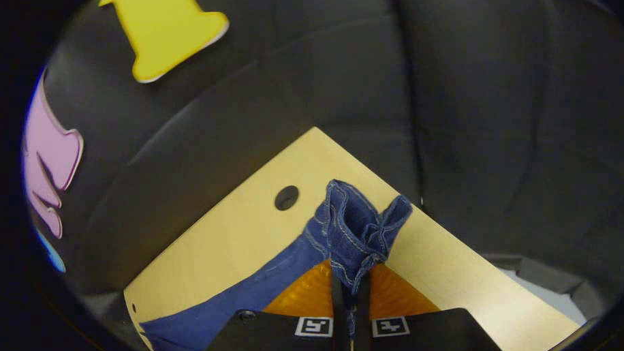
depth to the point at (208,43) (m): 0.246
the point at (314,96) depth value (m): 0.404
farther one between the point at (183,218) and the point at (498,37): point at (183,218)
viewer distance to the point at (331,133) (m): 0.480
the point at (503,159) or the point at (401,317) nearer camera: point at (401,317)
